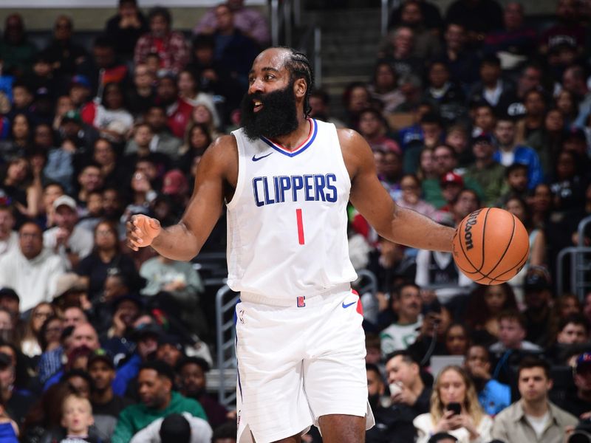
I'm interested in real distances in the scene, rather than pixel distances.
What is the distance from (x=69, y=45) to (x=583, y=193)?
8.44m

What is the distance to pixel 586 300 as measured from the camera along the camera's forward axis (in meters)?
17.2

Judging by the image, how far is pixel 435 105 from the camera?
22.5 meters

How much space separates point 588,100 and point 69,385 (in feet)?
29.7

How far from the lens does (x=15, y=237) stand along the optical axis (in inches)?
775

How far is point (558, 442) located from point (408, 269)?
4.45m

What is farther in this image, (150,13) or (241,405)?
(150,13)

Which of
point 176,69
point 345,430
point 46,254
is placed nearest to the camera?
point 345,430

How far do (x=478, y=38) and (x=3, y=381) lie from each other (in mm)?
10792

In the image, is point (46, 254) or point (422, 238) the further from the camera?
point (46, 254)

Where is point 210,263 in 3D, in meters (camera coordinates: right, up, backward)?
(-0.77, -0.39, -19.17)

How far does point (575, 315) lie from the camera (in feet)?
52.9

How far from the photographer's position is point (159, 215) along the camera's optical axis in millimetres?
19094

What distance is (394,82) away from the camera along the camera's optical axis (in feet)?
77.4

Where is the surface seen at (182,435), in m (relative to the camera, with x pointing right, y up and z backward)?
(-0.74, -1.40, -13.69)

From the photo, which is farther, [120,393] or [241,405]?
[120,393]

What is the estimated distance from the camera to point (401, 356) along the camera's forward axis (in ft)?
48.0

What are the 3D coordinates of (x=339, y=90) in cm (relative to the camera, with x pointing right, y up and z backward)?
(55, 164, -2623)

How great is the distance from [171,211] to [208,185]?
1075 centimetres

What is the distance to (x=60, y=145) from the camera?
2297 centimetres

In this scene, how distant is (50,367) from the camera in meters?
16.6

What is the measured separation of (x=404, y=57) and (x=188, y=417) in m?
10.4

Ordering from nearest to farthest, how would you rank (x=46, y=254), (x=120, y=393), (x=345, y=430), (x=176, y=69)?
(x=345, y=430) → (x=120, y=393) → (x=46, y=254) → (x=176, y=69)
